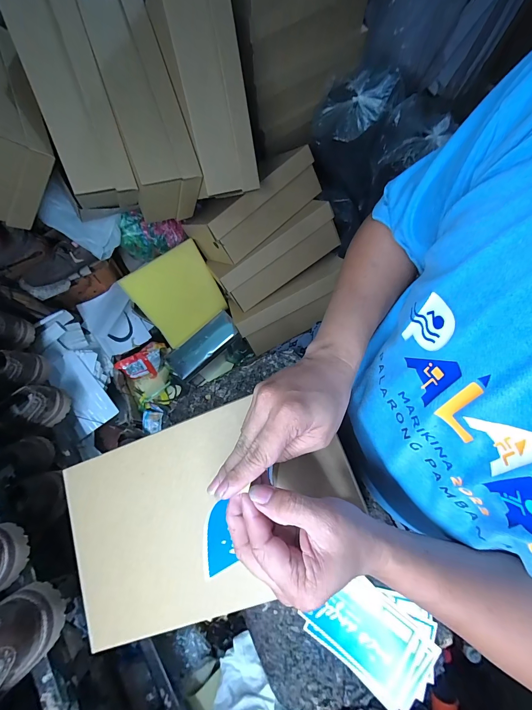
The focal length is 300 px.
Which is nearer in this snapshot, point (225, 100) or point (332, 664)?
point (332, 664)

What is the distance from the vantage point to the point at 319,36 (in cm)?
67.9

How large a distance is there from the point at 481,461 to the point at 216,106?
725 mm

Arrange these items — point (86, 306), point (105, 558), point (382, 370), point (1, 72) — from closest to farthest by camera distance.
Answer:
point (382, 370) → point (105, 558) → point (1, 72) → point (86, 306)

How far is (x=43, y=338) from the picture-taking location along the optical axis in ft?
2.661

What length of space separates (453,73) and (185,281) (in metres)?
1.413

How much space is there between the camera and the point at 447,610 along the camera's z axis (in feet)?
0.828

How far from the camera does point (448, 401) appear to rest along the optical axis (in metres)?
0.228

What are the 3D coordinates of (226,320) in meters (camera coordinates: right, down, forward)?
(-0.119, -0.103, 0.918)

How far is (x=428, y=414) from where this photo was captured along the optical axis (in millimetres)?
248

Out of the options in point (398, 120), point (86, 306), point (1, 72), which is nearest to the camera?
point (1, 72)

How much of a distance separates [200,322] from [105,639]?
69.1cm

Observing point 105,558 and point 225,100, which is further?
point 225,100

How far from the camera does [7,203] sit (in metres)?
0.644

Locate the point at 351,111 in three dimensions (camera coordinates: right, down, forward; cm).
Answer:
(21.6, -61.5, 76.5)

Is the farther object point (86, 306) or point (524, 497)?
point (86, 306)

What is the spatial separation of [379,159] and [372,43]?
523 millimetres

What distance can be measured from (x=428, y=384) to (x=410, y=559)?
5.85 inches

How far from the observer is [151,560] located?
1.154ft

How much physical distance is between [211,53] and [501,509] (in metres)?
0.775

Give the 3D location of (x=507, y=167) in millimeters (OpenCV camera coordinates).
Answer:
(146, -113, 183)

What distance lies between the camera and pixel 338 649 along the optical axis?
406mm

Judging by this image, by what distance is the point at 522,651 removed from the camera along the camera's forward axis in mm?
247
